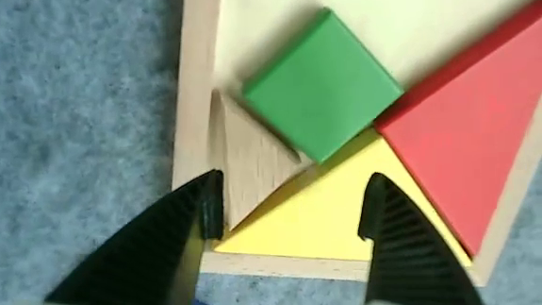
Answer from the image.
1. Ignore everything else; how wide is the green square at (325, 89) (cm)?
Around 3.5cm, I'd say.
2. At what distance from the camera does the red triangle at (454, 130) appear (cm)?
13.5cm from the camera.
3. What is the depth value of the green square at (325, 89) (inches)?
Roughly 5.0in from the viewpoint.
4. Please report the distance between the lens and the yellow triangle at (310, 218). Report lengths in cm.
Looks like 14.4cm.
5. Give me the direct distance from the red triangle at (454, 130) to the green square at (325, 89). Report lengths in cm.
roughly 4.5cm
